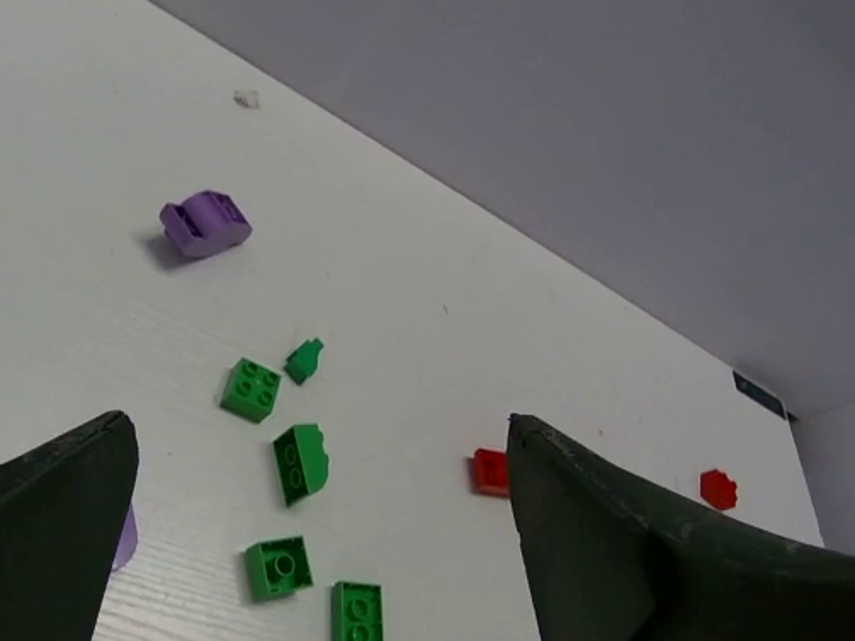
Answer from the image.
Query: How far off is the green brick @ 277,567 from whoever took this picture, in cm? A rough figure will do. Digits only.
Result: 42
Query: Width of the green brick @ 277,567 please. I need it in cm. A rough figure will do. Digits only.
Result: 4
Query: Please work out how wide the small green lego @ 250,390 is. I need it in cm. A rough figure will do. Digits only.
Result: 3
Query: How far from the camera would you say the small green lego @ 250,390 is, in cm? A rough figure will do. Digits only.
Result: 45
